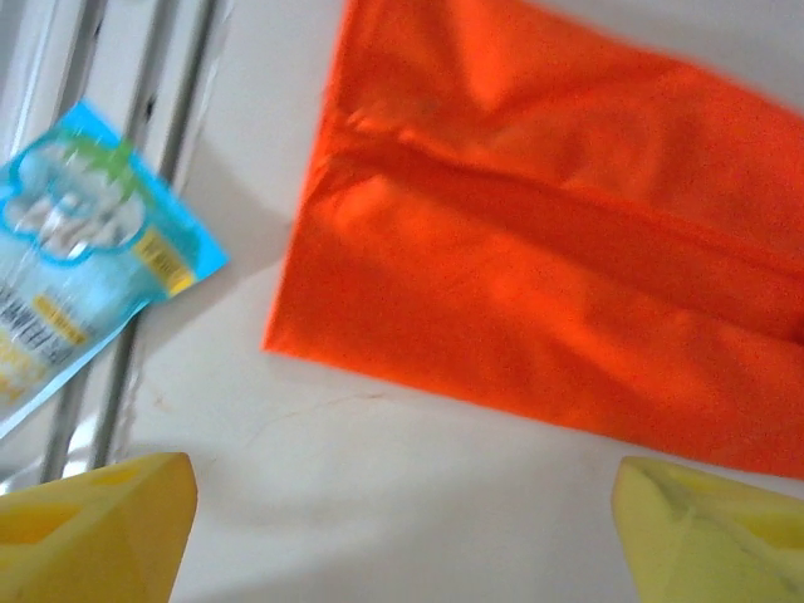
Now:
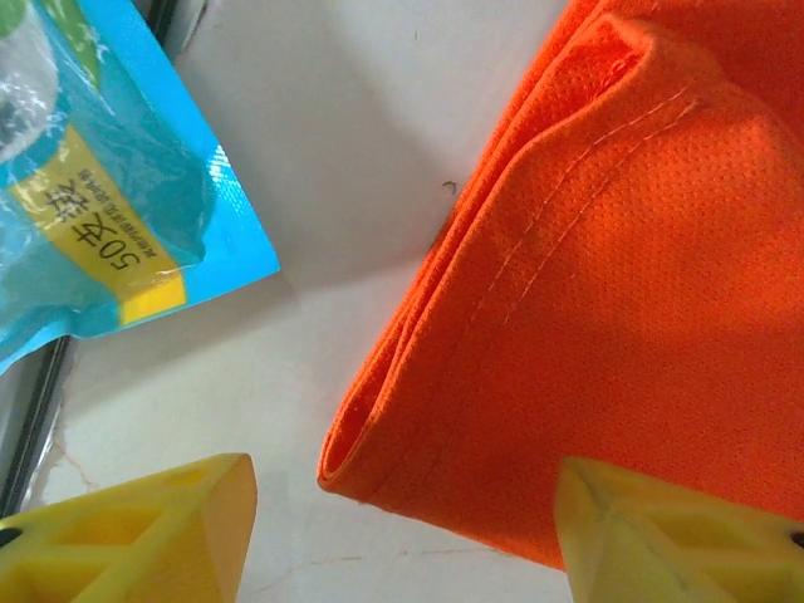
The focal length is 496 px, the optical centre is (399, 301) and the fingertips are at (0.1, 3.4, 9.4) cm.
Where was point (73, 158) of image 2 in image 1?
[150, 235]
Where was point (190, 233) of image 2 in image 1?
[193, 256]
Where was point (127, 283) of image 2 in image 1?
[170, 280]
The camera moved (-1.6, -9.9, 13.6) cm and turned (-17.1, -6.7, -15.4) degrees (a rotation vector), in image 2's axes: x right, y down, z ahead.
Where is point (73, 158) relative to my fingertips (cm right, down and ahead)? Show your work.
Same point in image 1: (150, 235)
Lens distortion: small
With the camera's turn undone = (150, 235) rotated by (17.1, 6.7, 15.4) degrees = (244, 20)
Disparity in x = 244 − 73 = 171 px
Pixels from centre = 244 − 399 = -155 px
Depth = (focal length × move right − pixels from centre × move ahead) / disparity = (496 × (-1.6) − (-155) × 13.6) / 171 = (-793.6 − (-2108)) / 171 = 1314.4 / 171 = 7.7 cm
Right of the camera = (x − centre x) × depth / focal length = (73 − 399) × 7.7 / 496 = -5.1 cm
Down from the camera = (y − centre y) × depth / focal length = (158 − 301) × 7.7 / 496 = -2.2 cm
From the fingertips = (right, down, depth) − fingertips = (-5.1, -2.2, 7.7) − (0.1, 3.4, 9.4) = (-5.2, -5.6, -1.7) cm
If I closed now, would that point be between the fingertips? no
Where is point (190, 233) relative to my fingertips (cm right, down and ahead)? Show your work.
Same point in image 1: (193, 256)
Lens distortion: small
With the camera's turn undone = (193, 256) rotated by (17.1, 6.7, 15.4) degrees = (283, 54)
Disparity in y = 54 − 233 = -179 px
Pixels from centre = 54 − 301 = -247 px
Depth = (focal length × move down − pixels from centre × move ahead) / disparity = (496 × (-9.9) − (-247) × 13.6) / (-179) = (-4910.4 − (-3359.2)) / (-179) = -1551.2 / (-179) = 8.7 cm
Right of the camera = (x − centre x) × depth / focal length = (190 − 399) × 8.7 / 496 = -3.7 cm
Down from the camera = (y − centre y) × depth / focal length = (233 − 301) × 8.7 / 496 = -1.2 cm
From the fingertips = (right, down, depth) − fingertips = (-3.7, -1.2, 8.7) − (0.1, 3.4, 9.4) = (-3.8, -4.6, -0.7) cm
If I closed now, would that point be between the fingertips? no
